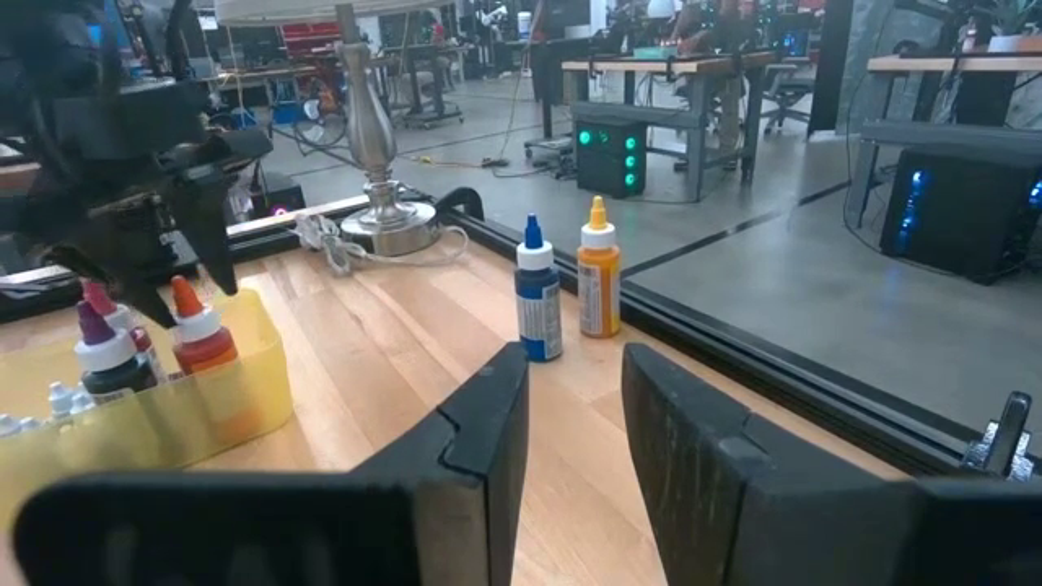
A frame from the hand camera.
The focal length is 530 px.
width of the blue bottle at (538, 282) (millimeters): 34
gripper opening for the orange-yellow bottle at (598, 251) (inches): 1.3
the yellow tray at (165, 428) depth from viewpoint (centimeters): 32.7
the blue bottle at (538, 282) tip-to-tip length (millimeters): 119
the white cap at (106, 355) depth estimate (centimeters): 31.1
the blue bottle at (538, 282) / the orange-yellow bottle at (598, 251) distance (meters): 0.062
